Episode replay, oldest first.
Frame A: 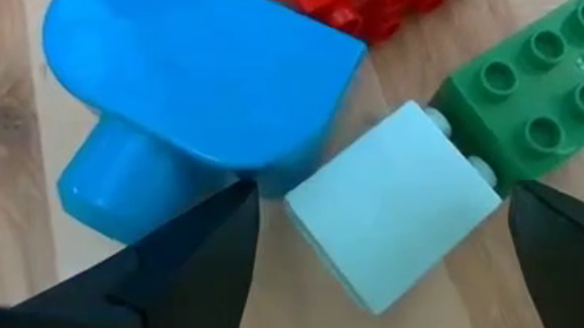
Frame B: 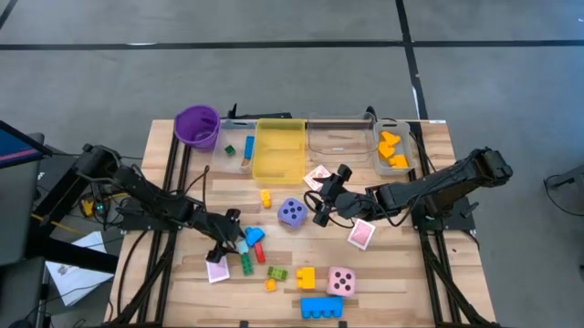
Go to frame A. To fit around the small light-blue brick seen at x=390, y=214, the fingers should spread 3.8 centimeters.
